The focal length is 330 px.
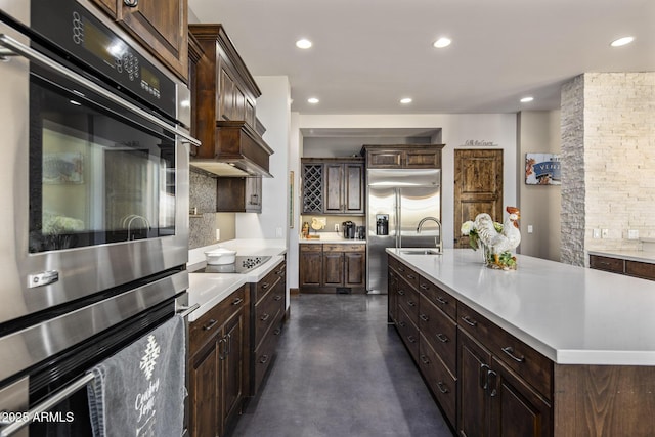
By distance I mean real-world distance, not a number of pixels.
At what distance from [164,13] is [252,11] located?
2168 mm

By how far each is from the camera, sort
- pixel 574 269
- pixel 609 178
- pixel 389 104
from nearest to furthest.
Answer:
pixel 574 269, pixel 609 178, pixel 389 104

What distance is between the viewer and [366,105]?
17.2ft

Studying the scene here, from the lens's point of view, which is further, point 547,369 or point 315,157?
point 315,157

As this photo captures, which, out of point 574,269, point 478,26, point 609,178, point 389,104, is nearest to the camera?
point 574,269

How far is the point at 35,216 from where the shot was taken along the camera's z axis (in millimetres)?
553

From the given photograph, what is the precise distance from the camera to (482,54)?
359cm

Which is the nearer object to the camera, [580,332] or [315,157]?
[580,332]

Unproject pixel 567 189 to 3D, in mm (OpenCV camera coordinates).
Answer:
(3167, -378, 4297)

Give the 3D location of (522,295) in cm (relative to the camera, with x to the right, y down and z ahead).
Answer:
(95, 37, 158)

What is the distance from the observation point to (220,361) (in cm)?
164

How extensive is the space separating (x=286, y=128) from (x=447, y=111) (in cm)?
301

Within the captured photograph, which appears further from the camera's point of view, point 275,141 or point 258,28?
point 275,141

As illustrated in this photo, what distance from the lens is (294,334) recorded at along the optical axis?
11.8ft

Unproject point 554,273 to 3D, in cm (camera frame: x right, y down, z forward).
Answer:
(151, 37, 218)

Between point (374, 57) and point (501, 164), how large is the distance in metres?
3.34

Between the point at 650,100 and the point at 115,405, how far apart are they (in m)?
5.82

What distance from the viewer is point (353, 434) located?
194cm

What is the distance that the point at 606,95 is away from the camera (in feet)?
13.1

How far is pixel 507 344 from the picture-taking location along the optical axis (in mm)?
1229

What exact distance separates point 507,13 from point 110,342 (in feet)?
11.8

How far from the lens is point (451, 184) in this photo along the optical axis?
5.68 m

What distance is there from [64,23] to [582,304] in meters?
1.94
